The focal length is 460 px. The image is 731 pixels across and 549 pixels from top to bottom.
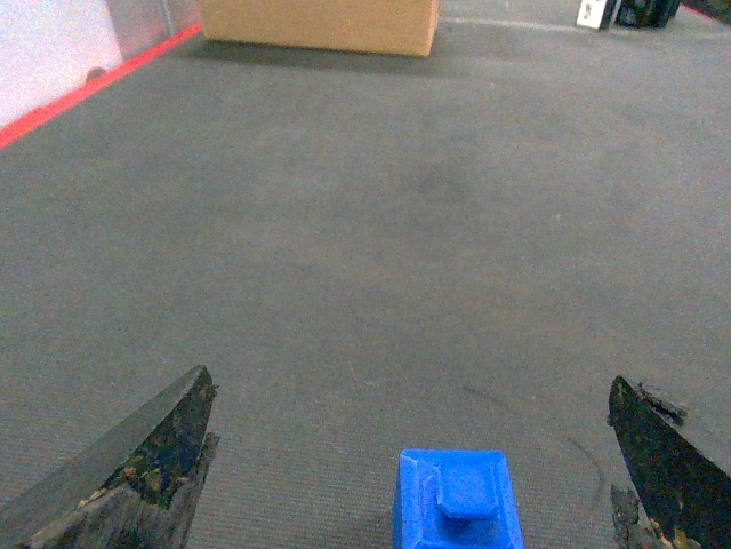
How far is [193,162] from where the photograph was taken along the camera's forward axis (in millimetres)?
534

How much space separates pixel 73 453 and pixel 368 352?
18.4 centimetres

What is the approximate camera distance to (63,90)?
27.32 inches

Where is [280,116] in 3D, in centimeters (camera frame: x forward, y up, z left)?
(64.8, 24.1, 13.6)

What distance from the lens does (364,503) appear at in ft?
0.806

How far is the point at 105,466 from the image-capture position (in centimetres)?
6.9

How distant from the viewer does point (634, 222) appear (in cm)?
46.9

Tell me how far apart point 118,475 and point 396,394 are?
240 millimetres

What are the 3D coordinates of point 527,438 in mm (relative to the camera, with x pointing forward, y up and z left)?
(277, -91, -90)

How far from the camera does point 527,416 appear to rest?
0.288 metres

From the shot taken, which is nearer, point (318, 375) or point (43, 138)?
point (318, 375)

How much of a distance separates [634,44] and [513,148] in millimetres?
704

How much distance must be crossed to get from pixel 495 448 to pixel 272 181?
366mm

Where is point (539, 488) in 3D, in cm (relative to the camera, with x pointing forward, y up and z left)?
(25.4, -11.2, -9.0)

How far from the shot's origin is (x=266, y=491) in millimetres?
249

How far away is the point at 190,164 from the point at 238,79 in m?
0.308

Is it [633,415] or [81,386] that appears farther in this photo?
[81,386]

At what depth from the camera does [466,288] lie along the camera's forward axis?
1.243 feet

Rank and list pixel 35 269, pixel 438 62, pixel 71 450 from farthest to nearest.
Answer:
pixel 438 62 > pixel 35 269 > pixel 71 450

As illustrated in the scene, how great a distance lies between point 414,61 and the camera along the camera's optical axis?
0.867 meters

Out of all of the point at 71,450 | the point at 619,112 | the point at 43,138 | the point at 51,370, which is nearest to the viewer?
the point at 71,450

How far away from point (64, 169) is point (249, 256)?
28.2 cm

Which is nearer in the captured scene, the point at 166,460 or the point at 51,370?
the point at 166,460
